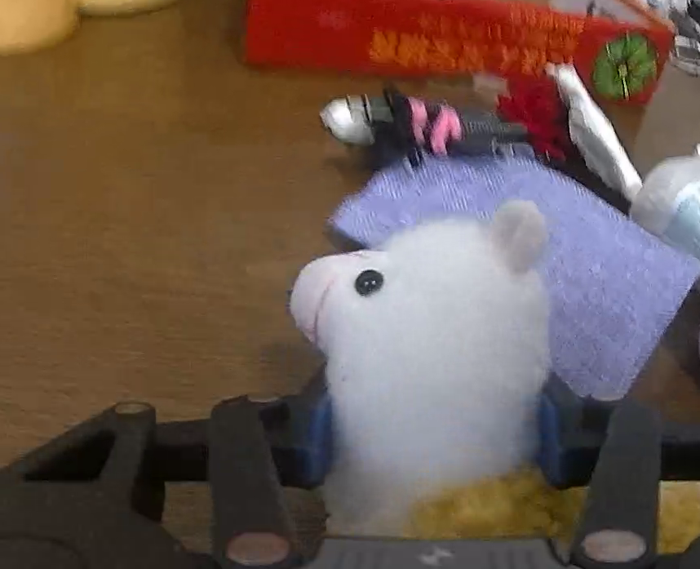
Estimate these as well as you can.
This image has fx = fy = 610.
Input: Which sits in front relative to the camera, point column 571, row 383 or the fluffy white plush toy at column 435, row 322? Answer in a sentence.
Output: The nearer to the camera, of point column 571, row 383 and the fluffy white plush toy at column 435, row 322, is the fluffy white plush toy at column 435, row 322.
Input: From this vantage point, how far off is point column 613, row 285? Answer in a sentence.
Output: The distance from the camera to point column 613, row 285 is 22.7 centimeters.
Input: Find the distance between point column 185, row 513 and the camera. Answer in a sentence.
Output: From where the picture was taken, point column 185, row 513 is about 17.2 centimeters away.
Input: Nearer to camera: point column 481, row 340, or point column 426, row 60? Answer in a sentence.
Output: Of point column 481, row 340 and point column 426, row 60, the lower depth value goes to point column 481, row 340.
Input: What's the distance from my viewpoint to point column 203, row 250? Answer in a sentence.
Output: Seen from the camera, point column 203, row 250 lies at a depth of 26.2 centimeters.
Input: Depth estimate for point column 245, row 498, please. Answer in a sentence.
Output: The depth at point column 245, row 498 is 7.5 centimeters.
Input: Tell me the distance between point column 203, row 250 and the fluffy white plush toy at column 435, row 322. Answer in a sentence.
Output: The Euclidean distance from point column 203, row 250 to the fluffy white plush toy at column 435, row 322 measures 15.9 centimeters.
